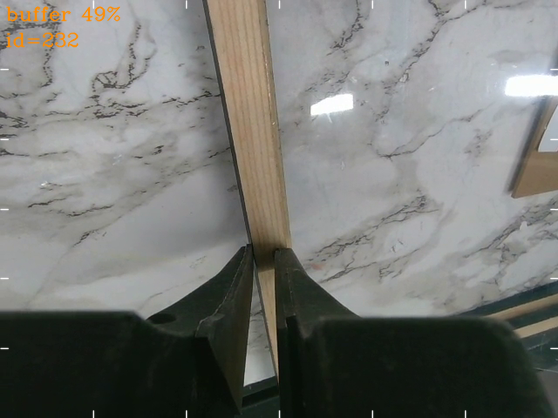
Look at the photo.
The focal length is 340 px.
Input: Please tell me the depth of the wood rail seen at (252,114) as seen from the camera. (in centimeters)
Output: 11.5 centimeters.
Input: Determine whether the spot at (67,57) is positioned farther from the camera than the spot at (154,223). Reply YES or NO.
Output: NO.
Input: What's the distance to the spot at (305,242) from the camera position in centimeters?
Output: 17.8 centimeters.
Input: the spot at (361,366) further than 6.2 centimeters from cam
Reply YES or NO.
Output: NO.
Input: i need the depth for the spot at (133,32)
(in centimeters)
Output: 11.1 centimeters.
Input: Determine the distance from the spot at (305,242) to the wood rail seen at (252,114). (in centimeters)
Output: 8.3 centimeters.
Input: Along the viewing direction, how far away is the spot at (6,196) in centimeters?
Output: 12.7 centimeters.
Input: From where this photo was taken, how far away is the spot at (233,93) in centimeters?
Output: 11.1 centimeters.
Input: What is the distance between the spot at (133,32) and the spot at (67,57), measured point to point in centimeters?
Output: 2.3 centimeters.
